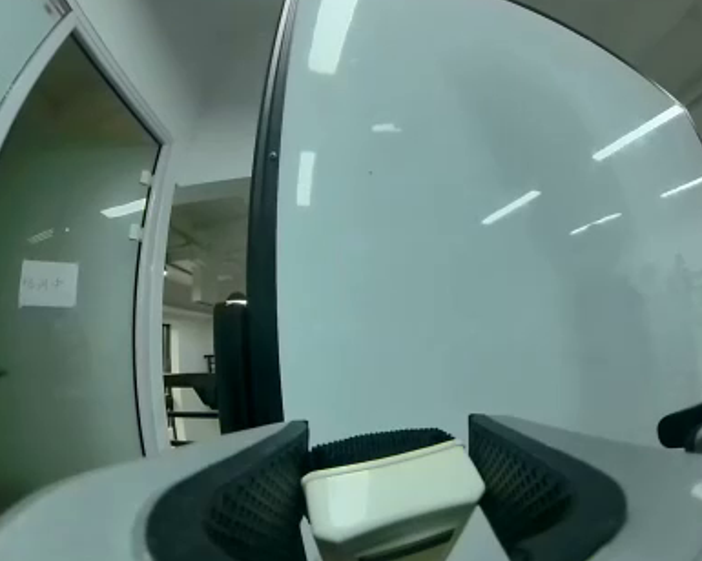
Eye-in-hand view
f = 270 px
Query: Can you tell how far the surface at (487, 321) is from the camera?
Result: 20.0 centimetres
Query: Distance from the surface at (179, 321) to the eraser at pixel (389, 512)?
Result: 390.3 centimetres
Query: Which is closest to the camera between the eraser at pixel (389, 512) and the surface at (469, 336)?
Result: the eraser at pixel (389, 512)
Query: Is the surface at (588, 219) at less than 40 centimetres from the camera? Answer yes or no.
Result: yes
